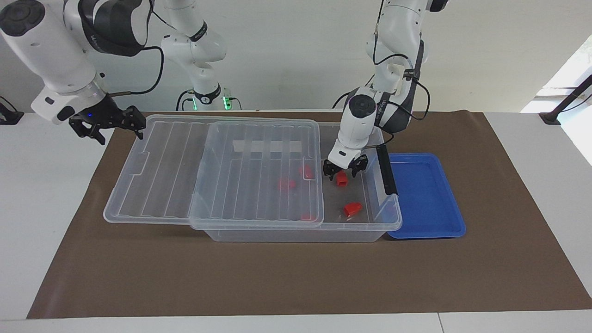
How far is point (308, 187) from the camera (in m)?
0.82
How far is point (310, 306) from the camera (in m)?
0.80
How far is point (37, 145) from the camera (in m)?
1.11
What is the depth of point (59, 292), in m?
0.80
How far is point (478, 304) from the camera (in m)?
0.81
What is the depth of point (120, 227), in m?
0.92
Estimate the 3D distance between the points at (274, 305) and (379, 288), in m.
0.31
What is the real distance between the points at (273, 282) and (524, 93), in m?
2.25
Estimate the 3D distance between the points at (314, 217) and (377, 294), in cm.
30.1
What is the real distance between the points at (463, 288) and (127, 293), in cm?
97.2
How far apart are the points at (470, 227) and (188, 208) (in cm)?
88.6
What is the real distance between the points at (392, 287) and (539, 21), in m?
1.79
